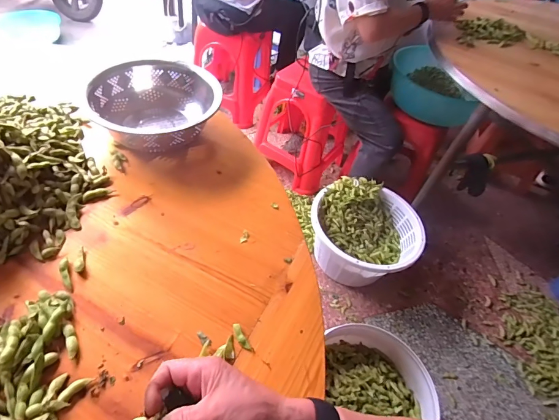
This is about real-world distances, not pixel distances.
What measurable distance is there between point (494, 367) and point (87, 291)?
144.9cm

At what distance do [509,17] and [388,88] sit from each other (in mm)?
551

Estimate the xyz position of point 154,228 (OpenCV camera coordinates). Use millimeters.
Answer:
(-189, 28, 517)

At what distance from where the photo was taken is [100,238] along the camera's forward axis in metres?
0.489

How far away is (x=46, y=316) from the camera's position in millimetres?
397

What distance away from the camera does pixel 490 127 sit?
1.866 metres

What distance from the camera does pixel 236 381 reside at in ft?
1.061

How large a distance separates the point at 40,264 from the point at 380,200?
1.254 metres

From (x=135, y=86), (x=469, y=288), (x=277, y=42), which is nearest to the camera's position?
(x=135, y=86)

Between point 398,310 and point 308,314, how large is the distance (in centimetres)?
106.4

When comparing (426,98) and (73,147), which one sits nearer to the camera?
(73,147)

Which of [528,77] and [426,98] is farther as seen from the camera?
[426,98]

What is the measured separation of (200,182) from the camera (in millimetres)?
597

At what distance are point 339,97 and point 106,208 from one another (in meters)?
1.058

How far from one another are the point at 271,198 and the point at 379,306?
97.2cm

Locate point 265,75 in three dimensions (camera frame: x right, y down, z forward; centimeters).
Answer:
(-9.0, -80.1, 210.7)

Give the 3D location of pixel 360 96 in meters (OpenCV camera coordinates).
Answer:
(0.295, -0.423, 1.361)

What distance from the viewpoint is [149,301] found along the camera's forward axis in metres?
0.441

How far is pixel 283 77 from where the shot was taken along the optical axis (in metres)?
1.486

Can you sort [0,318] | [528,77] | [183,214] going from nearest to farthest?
[0,318], [183,214], [528,77]

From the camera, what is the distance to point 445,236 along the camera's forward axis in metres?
1.716

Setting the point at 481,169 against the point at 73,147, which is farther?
the point at 481,169

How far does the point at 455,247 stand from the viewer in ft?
5.581
